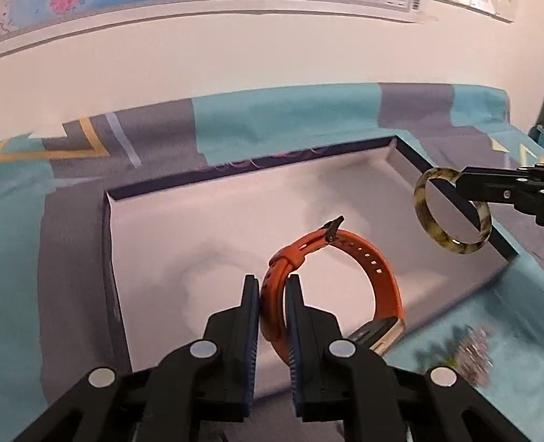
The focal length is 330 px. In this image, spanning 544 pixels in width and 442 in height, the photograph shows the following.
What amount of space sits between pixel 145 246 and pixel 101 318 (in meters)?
0.069

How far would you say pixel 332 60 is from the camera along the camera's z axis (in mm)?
374

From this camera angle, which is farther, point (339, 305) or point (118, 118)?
point (118, 118)

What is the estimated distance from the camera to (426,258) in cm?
25.5

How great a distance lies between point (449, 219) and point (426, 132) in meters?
0.175

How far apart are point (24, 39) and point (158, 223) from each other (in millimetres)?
234

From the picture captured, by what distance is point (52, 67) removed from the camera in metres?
0.251

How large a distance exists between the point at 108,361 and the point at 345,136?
33.6 centimetres

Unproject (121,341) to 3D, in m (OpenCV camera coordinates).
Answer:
(-0.085, 0.070, 0.165)

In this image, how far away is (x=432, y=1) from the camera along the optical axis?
13.91 inches

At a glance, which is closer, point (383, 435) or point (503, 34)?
point (383, 435)

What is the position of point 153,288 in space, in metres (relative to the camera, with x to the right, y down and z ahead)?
(-0.083, 0.048, 0.219)

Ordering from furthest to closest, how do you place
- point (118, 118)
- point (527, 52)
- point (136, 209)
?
1. point (527, 52)
2. point (118, 118)
3. point (136, 209)

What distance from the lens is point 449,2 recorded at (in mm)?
361

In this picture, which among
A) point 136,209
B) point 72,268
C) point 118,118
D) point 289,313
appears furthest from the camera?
point 118,118

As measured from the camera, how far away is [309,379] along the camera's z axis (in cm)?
6.8

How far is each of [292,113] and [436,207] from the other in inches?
7.78

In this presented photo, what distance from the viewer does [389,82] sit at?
427 mm

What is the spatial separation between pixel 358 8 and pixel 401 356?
0.377 metres

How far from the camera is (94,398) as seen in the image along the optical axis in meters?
0.054

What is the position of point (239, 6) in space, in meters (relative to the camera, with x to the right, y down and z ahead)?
(-0.033, -0.222, 0.289)

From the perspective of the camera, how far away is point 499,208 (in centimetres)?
30.9
